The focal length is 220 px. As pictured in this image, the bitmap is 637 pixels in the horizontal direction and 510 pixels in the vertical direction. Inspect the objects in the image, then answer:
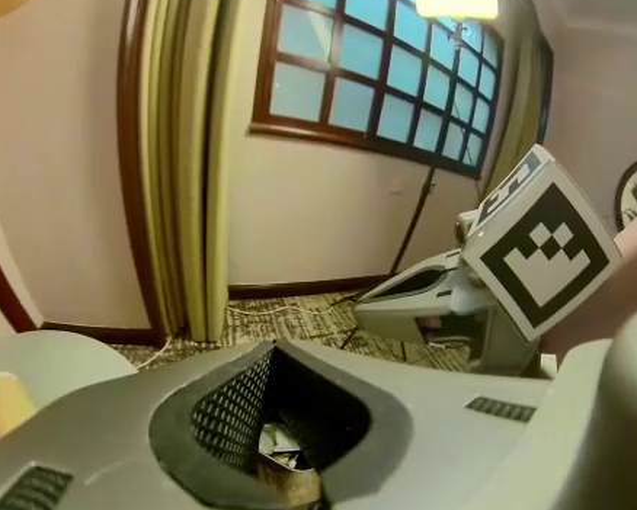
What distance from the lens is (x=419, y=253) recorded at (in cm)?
170.1

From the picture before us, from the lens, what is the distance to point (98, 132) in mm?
339

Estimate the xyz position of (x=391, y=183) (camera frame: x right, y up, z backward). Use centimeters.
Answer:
(42.9, 39.7, -121.8)

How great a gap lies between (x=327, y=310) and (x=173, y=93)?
128.8 cm

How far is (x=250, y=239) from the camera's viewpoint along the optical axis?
1.034 m

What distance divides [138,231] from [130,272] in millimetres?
180

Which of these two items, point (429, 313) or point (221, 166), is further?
point (221, 166)

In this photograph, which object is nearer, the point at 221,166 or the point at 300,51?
the point at 221,166

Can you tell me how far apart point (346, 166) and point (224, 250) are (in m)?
0.707

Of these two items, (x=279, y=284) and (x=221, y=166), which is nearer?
(x=221, y=166)

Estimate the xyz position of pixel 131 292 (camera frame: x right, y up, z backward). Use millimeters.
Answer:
(-688, -163, -638)

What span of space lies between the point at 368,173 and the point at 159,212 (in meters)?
0.994

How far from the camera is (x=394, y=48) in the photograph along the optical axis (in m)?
0.823

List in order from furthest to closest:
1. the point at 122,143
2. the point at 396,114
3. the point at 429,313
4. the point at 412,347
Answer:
the point at 412,347
the point at 396,114
the point at 122,143
the point at 429,313

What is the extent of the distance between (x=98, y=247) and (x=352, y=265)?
1331mm

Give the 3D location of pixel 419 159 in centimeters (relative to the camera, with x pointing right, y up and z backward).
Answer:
(61.1, 54.3, -120.0)

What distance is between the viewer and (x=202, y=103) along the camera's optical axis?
1.467 ft

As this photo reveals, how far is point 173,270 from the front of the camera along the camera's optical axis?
0.735 m

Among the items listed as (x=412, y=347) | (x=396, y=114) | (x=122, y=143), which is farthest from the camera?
(x=412, y=347)

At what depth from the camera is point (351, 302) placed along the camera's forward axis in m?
1.451

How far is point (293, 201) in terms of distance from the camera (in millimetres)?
1020

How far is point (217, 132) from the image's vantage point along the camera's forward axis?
500 millimetres

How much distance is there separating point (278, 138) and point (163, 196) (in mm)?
521
